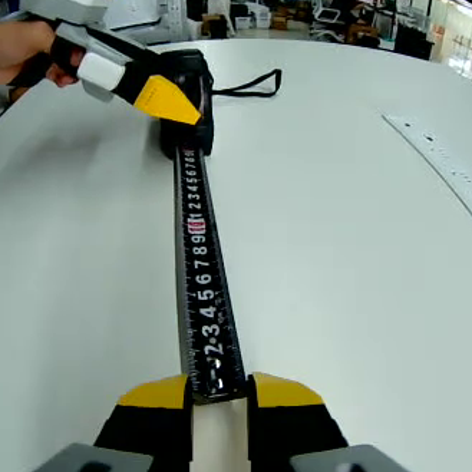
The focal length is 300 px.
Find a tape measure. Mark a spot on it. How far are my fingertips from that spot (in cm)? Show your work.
Where the fingertips would meet: pixel (232, 369), depth ≈ 12.5 cm
Tape measure: pixel (210, 345), depth ≈ 12.3 cm
Forward = object depth - fingertip depth = 12.3 - 12.5 = -0.2 cm
Right of the fingertips ≈ -1.0 cm
Down from the fingertips ≈ -1.3 cm
Distance = √(forward² + right² + down²) = √((-0.2)² + (-1.0)² + (-1.3)²) = 1.7 cm
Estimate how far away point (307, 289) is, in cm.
16.6
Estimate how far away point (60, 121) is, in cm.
33.6
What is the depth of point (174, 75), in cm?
21.5
